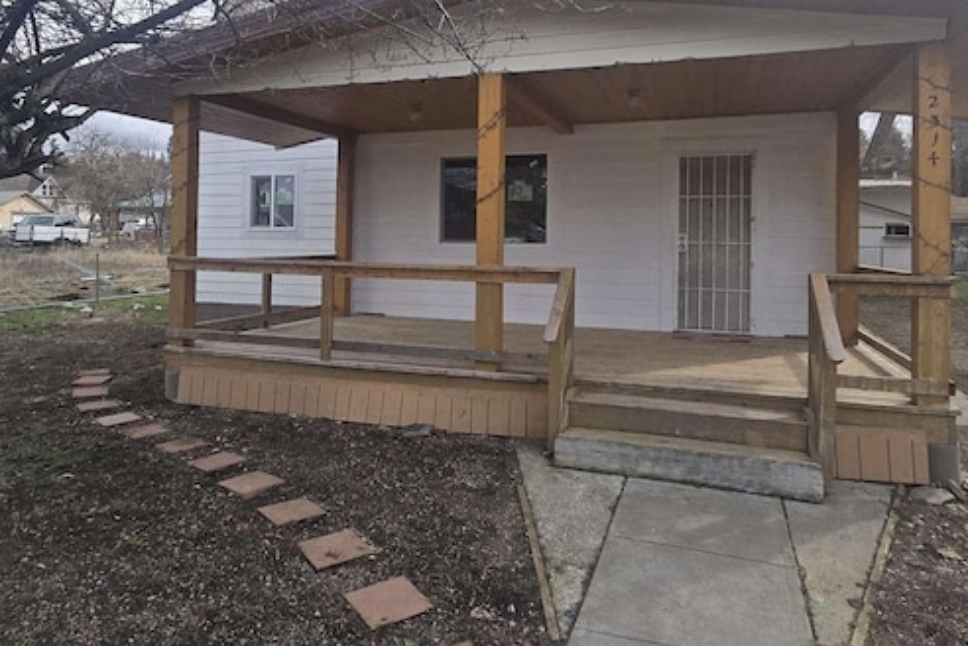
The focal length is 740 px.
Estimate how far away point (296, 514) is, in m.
3.910
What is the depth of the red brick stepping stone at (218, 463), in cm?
471.5
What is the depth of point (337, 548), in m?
3.480
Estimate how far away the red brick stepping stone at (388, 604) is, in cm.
300.2
